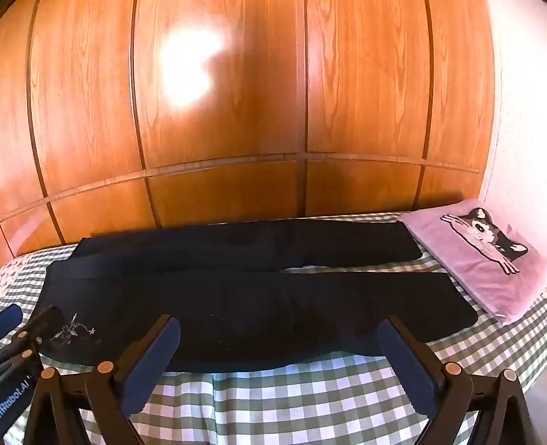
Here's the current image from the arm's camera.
From where the camera is, is point (243, 310) the more distant one compared to the green-and-white checked cover near (281, 409)? Return a boolean.

true

For point (275, 262) and point (331, 364), which is farther from the camera?

Point (275, 262), it's more distant.

How far back from the lens is point (95, 306)?

That's 31.5 centimeters.

